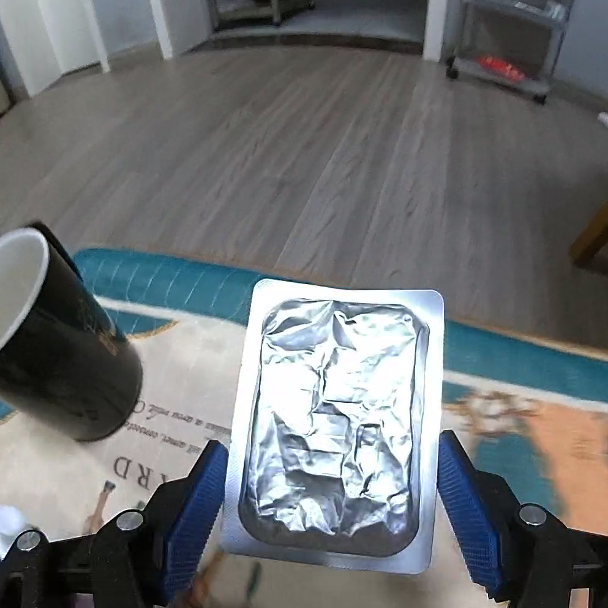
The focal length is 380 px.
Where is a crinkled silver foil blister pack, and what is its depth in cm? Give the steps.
Location: (335, 427)
Endpoints: (233, 417), (439, 434)
Size in pixels = √((439 - 233)² + (434 - 417)²) = 207 px
Actual size ≈ 6.5 cm
Depth = focal length · actual size / size in pixels = 380 · 6.5 / 207 = 11.9 cm
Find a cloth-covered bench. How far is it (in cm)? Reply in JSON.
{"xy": [545, 427], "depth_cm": 20.2}
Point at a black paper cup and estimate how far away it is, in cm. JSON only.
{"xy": [38, 336], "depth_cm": 12.7}
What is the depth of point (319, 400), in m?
0.113
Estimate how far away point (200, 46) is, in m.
1.253
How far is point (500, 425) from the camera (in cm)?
20.6
